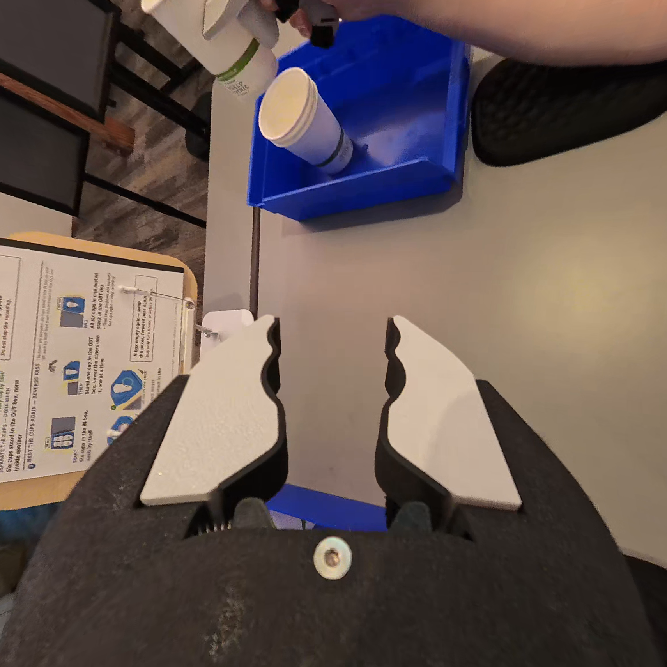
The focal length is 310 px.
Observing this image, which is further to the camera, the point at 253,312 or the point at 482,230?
the point at 253,312

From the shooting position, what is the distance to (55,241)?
415 mm

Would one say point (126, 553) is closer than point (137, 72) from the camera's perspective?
Yes

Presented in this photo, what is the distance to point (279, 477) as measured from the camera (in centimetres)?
7.5

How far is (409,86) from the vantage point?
0.453 m

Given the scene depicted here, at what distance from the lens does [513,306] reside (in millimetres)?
358

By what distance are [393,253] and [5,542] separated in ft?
19.484

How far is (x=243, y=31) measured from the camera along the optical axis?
30.9cm

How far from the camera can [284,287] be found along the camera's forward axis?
56.5 centimetres

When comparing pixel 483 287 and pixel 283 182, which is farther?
pixel 283 182

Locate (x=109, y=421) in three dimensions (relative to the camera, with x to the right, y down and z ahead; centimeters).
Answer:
(-30.6, 12.1, 43.2)

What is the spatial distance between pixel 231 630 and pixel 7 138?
47.67 inches

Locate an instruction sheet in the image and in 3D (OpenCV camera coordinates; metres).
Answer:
(67, 365), at (-0.344, 0.041, 0.411)

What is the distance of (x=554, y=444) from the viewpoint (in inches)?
12.82

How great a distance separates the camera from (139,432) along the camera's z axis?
0.074 m

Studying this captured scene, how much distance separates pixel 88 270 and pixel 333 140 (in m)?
0.385

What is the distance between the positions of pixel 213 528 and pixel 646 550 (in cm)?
41.0

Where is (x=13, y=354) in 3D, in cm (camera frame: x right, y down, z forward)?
(-38.8, 2.6, 38.5)
